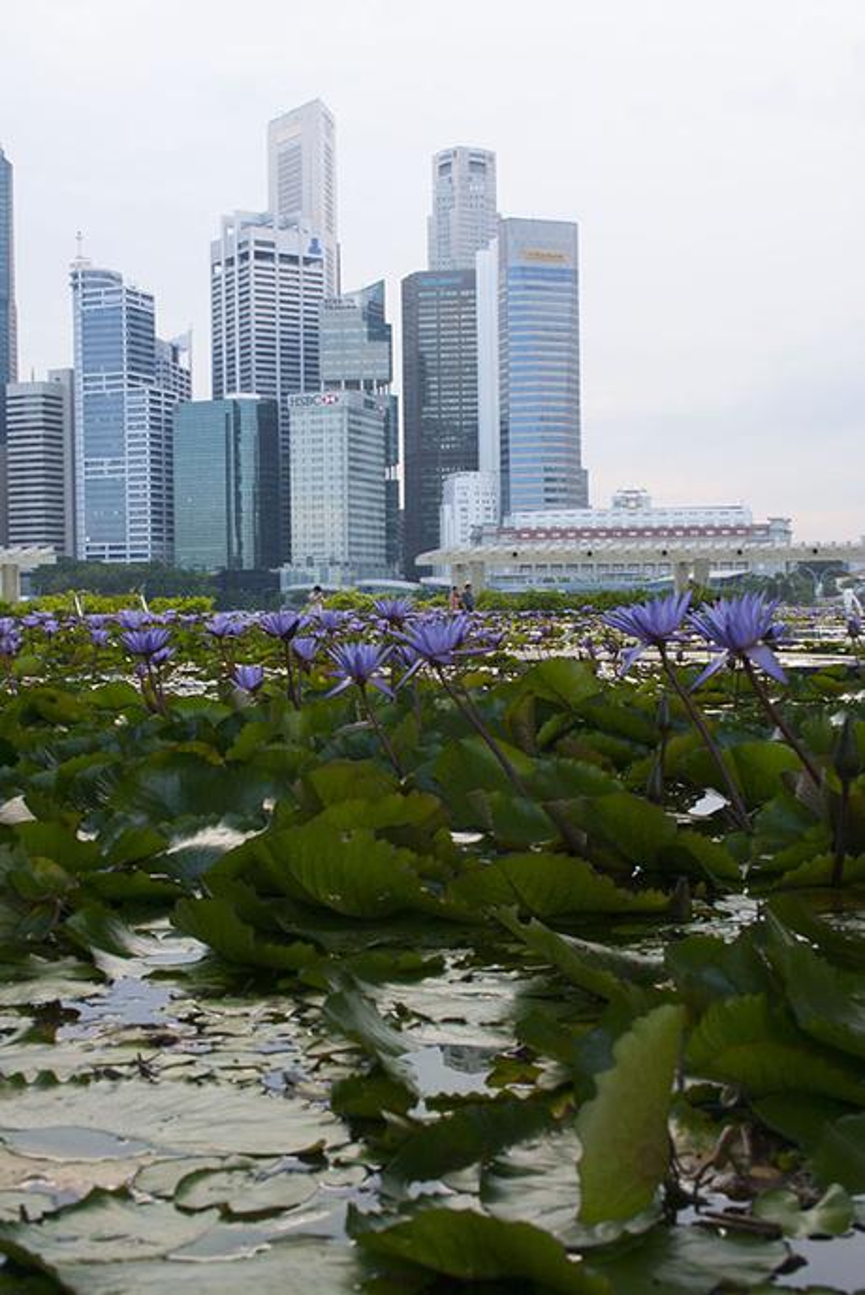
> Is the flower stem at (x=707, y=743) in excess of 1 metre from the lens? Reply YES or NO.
YES.
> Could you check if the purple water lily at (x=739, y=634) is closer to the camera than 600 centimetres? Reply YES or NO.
YES.
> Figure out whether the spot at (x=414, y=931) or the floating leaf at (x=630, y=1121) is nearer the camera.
floating leaf at (x=630, y=1121)
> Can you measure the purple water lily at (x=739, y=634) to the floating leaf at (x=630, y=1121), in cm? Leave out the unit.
105.8
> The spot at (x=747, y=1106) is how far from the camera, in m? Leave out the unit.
2.018
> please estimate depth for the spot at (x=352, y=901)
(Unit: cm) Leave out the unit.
262.4
